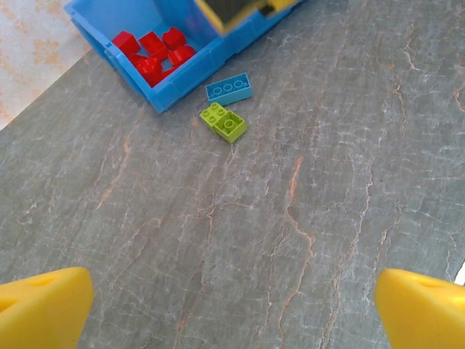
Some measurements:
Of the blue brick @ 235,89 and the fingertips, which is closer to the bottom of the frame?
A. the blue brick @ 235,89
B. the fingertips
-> B
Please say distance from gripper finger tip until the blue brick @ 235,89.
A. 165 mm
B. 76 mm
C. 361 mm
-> C
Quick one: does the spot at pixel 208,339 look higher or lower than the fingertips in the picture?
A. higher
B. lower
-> B
